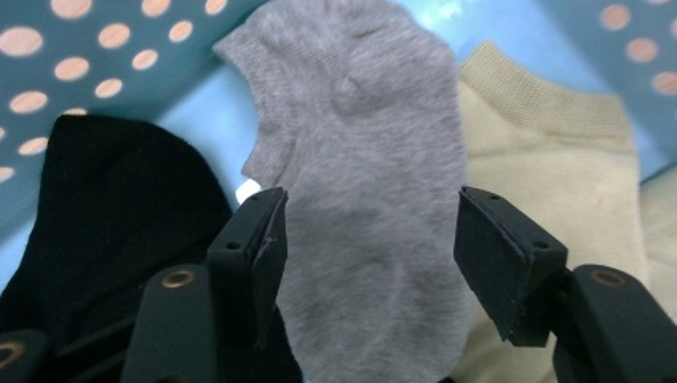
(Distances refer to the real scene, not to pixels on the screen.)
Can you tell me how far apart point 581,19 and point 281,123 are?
0.120m

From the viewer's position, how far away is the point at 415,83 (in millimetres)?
115

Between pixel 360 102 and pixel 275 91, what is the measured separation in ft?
0.096

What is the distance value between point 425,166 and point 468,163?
0.062 feet

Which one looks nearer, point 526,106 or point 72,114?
point 72,114

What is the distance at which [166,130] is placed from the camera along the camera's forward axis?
132mm

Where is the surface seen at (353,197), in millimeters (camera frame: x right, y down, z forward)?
(6, 2, 119)

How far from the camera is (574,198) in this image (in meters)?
0.128

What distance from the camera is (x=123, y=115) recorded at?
0.412 ft

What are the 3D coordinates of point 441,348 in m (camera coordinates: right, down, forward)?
(0.035, 0.053, 0.116)

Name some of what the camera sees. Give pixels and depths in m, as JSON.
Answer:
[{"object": "flat grey sock", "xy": [376, 160], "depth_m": 0.122}, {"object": "black sock", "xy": [112, 208], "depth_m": 0.116}, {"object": "cream sock", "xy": [551, 160], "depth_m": 0.130}]

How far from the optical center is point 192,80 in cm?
13.1

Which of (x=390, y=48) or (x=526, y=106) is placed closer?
(x=390, y=48)

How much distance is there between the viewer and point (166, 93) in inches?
5.08

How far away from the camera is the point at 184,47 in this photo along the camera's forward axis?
0.390 ft

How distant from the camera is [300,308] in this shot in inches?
4.68
